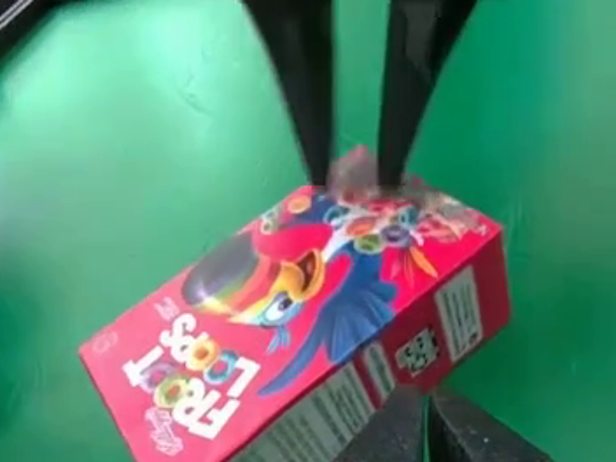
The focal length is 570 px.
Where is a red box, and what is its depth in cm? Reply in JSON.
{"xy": [338, 305], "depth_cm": 16.1}
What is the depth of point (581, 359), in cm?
18.4
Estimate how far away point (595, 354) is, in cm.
18.5
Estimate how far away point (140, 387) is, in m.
0.158
